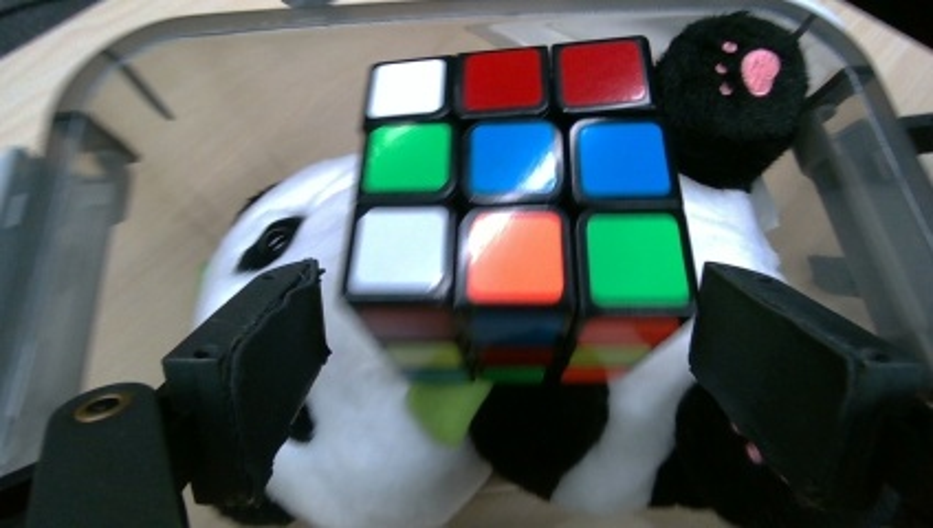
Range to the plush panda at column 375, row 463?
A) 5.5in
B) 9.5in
A
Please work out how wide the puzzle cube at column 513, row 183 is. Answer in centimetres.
1.9cm.
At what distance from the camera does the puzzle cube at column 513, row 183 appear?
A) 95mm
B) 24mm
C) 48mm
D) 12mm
A
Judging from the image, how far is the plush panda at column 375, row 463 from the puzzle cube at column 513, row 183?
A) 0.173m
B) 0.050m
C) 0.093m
C
